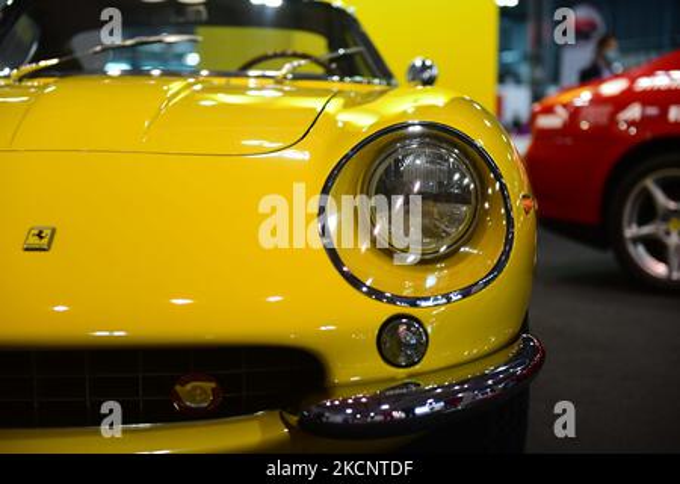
1. Judging by the image, how wide do you think the chrome headlight ring is? Tell me briefly.
Just about 0.28 m.
2. From this photo, how wide is the headlight glass? Tell me briefly.
About 0.18 m across.
3. what is distance of the headlight glass to the camera
Answer in a sentence.
I'd estimate 1.81 m.
